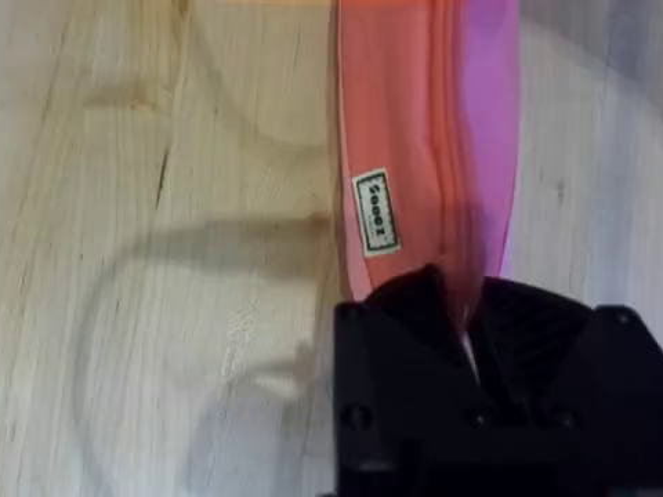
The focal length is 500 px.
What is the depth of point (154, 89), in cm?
26.6
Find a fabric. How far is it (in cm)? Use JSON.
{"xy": [427, 55], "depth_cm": 19.3}
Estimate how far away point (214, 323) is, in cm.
25.5
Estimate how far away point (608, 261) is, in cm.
26.6
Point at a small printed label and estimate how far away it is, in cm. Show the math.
Position in the image: (372, 188)
Edges: (367, 173), (383, 253)
Size in the image = √((383 - 367)² + (253 - 173)²) = 82 px
True size ≈ 3.6 cm
Distance from the camera = focal length × true size / size in the image = 500 × 3.6 / 82 = 22.0 cm
